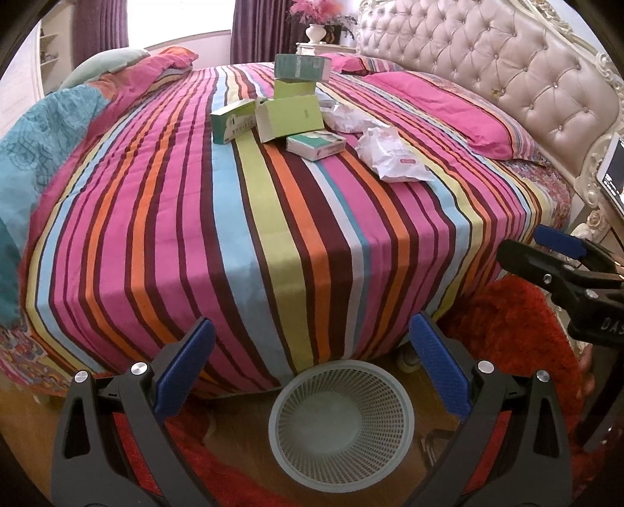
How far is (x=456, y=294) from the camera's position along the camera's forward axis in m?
0.365

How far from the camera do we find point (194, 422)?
31.0 cm

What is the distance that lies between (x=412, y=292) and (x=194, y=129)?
1.462ft

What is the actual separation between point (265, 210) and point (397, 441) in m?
0.439

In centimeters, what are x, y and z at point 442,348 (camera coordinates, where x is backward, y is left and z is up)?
(-7.7, -5.0, -3.6)

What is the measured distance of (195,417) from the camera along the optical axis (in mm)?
324

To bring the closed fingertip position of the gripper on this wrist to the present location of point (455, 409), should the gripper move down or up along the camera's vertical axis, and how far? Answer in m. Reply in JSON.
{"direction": "down", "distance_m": 0.018}

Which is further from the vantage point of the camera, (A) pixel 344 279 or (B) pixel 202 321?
(A) pixel 344 279

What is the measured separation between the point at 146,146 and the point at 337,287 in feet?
1.288

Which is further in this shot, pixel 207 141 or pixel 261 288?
pixel 207 141

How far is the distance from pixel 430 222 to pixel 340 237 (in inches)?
4.69

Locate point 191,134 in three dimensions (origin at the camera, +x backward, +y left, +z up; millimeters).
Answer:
(-343, 210, 210)

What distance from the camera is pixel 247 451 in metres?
0.439

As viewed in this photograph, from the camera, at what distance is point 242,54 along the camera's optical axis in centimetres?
186.8

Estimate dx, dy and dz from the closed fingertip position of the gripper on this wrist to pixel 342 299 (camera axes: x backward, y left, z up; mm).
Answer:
(-125, -33, -14)

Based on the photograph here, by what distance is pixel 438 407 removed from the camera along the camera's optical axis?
1.740 feet

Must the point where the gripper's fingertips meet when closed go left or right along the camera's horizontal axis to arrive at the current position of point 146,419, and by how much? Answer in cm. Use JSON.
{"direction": "left", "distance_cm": 4.4}

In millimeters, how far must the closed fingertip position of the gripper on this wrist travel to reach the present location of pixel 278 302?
101

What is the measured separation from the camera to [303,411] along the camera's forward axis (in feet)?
1.598

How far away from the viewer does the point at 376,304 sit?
0.941 ft

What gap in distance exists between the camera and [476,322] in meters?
0.310

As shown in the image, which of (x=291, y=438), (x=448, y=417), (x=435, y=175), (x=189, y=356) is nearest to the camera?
(x=189, y=356)

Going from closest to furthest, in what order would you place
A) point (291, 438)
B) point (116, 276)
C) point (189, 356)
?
point (189, 356) → point (116, 276) → point (291, 438)

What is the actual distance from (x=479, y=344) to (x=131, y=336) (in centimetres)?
45.2

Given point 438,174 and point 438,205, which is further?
point 438,174

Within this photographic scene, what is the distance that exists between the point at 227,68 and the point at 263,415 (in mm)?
1562

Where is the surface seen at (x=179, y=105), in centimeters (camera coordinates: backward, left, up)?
(-46.2, 34.1, 38.4)
